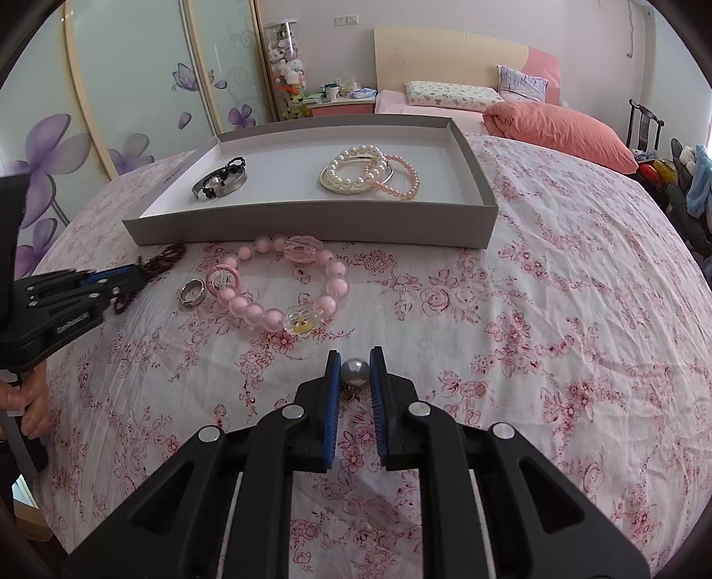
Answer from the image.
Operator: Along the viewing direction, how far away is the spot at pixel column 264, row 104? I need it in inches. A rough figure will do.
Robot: ~68 in
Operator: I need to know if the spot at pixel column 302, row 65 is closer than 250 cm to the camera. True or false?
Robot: true
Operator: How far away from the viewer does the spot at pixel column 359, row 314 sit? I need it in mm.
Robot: ~147 mm
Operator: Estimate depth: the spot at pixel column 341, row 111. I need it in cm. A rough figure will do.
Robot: ~161 cm
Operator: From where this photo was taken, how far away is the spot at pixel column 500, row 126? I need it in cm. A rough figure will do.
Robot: ~97 cm
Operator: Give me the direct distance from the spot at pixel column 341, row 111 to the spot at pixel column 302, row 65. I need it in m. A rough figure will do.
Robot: ~0.60 m
